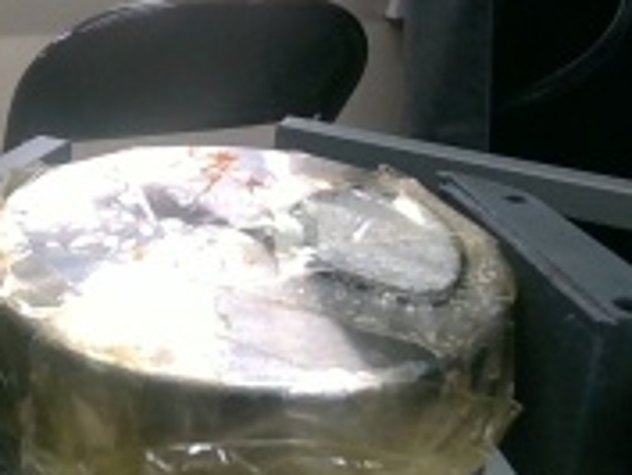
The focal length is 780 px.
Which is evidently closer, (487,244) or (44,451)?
(44,451)

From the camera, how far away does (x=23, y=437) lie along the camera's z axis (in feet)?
0.23

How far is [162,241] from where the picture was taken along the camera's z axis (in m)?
0.08

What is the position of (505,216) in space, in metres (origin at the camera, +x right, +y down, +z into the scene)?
(0.021, -0.003, 0.096)

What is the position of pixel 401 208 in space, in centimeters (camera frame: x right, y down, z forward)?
(1.0, -0.4, 9.6)

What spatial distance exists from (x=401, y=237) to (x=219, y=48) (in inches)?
31.11

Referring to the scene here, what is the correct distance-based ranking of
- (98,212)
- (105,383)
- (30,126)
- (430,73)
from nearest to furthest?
1. (105,383)
2. (98,212)
3. (30,126)
4. (430,73)

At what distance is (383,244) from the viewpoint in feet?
0.29

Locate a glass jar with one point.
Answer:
(237,348)

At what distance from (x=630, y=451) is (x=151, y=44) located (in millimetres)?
754

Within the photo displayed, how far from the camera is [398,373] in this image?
6.9 cm

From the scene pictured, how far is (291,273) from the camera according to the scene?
8.0 cm

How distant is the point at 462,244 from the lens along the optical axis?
90 mm

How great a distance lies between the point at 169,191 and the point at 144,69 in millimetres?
740

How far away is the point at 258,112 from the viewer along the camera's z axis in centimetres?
96.5

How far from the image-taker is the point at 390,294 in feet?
0.26

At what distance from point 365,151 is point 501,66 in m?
1.24

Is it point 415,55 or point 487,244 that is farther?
point 415,55
